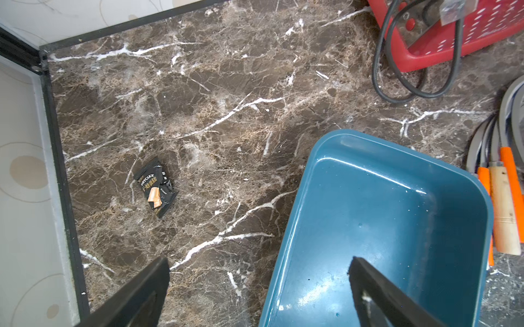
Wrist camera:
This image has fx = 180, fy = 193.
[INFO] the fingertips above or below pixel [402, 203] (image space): below
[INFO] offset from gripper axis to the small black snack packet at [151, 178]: 16.9 cm to the left; 6.2 cm down
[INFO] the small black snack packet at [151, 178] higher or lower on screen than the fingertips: higher
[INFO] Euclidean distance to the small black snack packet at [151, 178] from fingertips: 25.6 cm
